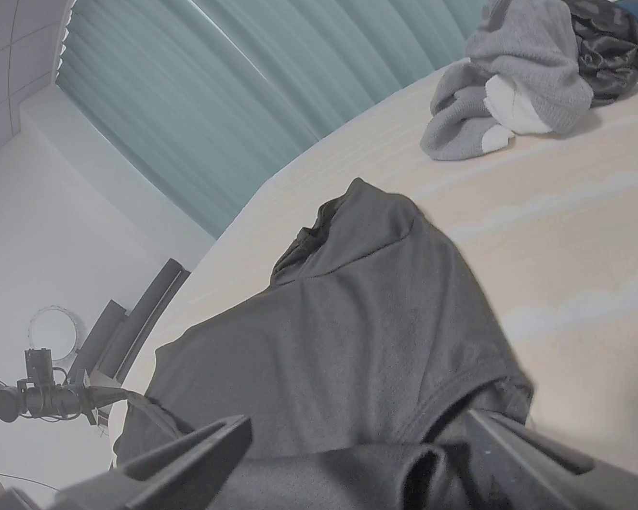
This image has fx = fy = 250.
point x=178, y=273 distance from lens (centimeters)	219.8
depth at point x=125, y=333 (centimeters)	174.1
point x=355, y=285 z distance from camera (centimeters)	18.2
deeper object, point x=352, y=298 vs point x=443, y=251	point x=352, y=298
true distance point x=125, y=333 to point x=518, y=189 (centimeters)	246.3
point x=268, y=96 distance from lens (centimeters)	143.6
